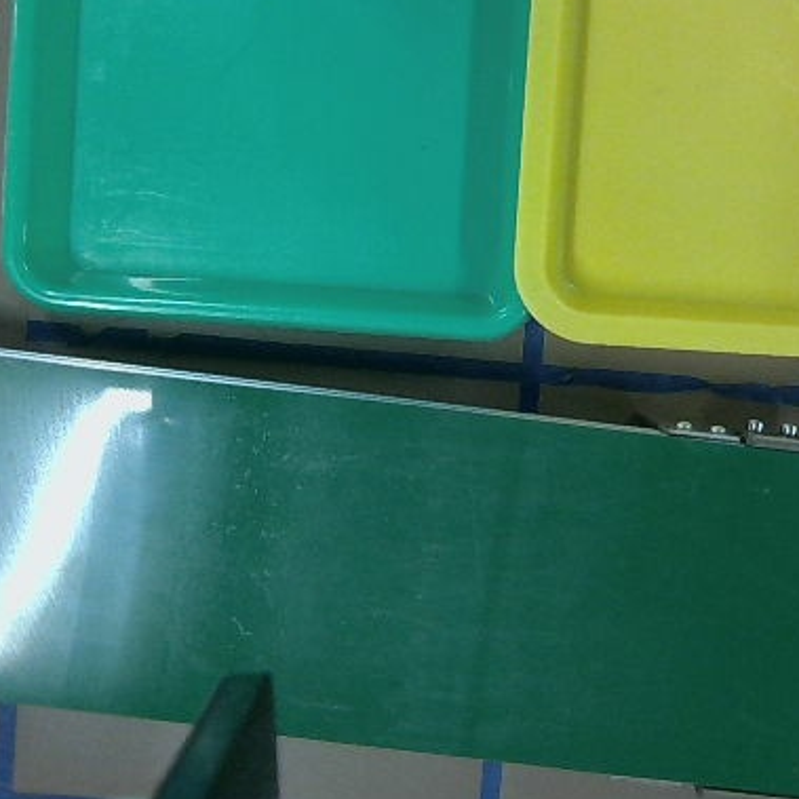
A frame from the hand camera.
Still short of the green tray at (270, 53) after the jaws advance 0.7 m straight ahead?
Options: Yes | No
No
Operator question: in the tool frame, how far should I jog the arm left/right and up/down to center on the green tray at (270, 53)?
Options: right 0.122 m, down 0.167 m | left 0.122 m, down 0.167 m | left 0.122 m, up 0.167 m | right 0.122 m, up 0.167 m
left 0.122 m, up 0.167 m
